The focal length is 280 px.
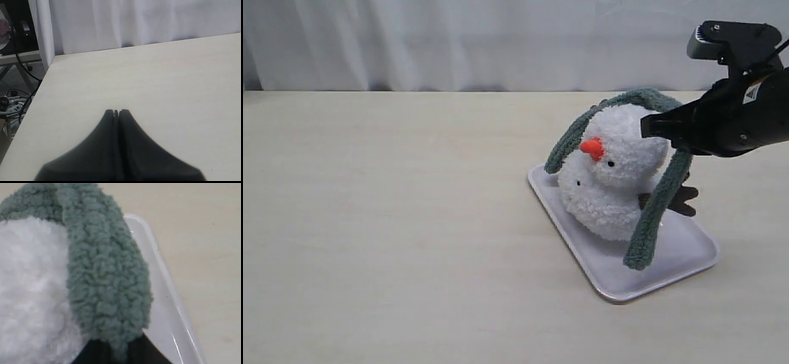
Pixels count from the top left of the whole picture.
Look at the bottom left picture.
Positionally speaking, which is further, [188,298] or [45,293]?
[188,298]

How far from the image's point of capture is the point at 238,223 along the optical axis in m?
0.338

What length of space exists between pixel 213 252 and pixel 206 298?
5.7 cm

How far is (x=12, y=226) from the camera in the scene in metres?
0.134

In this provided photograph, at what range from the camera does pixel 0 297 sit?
4.66 inches

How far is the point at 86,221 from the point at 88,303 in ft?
0.123

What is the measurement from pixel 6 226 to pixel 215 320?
0.770ft

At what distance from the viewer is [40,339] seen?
11.9cm

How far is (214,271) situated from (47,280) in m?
0.237

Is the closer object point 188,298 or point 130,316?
point 130,316

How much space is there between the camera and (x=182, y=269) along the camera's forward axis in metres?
0.318

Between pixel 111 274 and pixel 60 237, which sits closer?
pixel 111 274

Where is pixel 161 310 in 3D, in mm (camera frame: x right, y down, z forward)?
(44, 40, 301)

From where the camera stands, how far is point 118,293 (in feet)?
0.366

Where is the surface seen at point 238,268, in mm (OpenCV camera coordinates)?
(131, -5, 316)

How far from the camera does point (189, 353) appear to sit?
283 mm

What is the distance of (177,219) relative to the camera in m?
0.345
